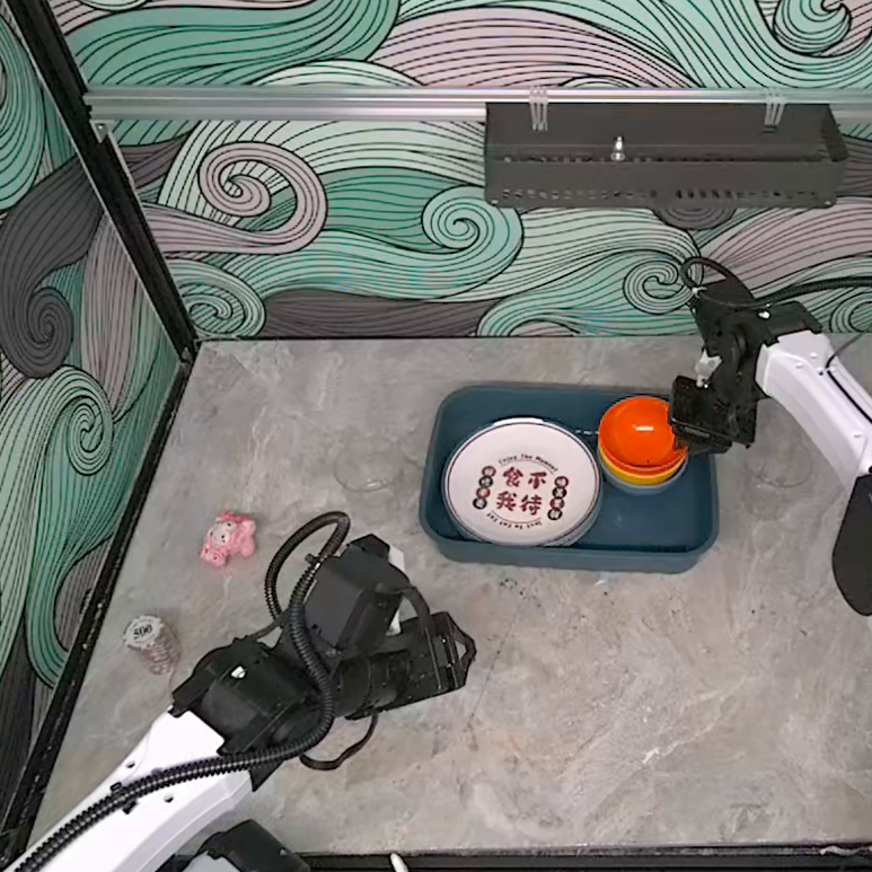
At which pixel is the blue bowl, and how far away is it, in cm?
(619, 484), 103.0 cm
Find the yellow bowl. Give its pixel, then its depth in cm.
(631, 482), 103.0 cm
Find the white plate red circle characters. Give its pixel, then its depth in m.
(526, 482), 1.044 m
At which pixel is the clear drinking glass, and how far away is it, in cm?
(371, 473), 105.3 cm
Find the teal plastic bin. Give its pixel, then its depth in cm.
(512, 473), 105.7 cm
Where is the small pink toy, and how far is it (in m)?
(231, 534), 0.985 m
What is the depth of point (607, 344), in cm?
125.7
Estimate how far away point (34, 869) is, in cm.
43.9
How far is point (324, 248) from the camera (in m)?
1.173
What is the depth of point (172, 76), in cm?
97.6
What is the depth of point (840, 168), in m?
0.908
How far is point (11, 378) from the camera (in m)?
0.880
